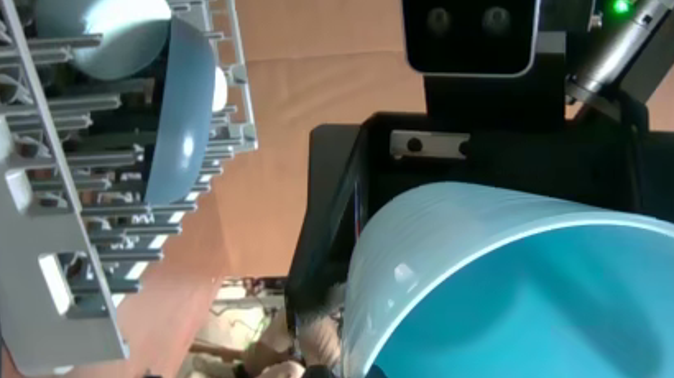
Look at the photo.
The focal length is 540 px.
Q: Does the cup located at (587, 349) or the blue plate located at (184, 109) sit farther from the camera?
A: The blue plate is further.
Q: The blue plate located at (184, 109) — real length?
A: It's 17.0 centimeters long.
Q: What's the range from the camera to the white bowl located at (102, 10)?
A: I'd estimate 44.6 centimeters.
